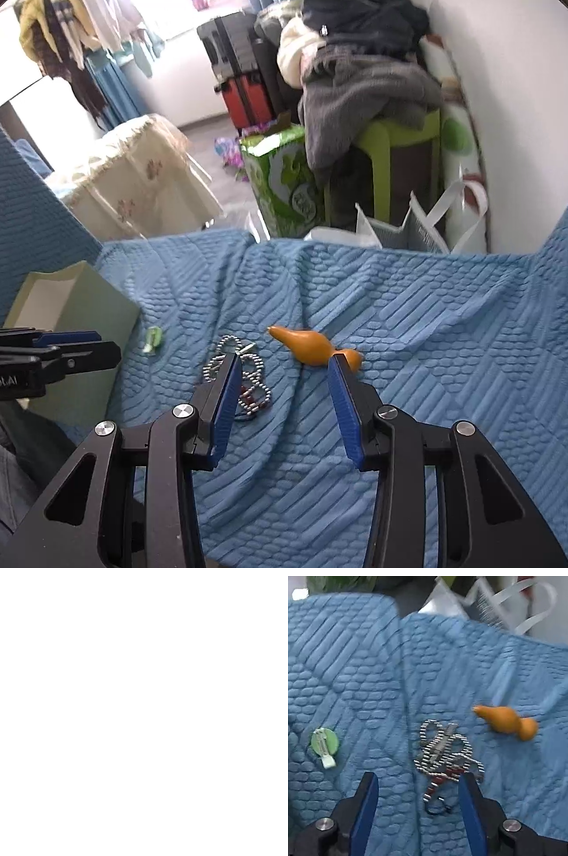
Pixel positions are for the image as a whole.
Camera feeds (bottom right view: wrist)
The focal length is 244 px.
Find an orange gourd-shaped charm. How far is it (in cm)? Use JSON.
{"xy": [508, 722], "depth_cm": 24.3}
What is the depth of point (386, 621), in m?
0.254
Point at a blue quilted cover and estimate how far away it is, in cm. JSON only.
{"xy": [350, 678], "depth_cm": 22.8}
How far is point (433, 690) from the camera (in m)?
0.249
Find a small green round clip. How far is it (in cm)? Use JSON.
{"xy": [325, 744], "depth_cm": 19.7}
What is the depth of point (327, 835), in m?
0.070
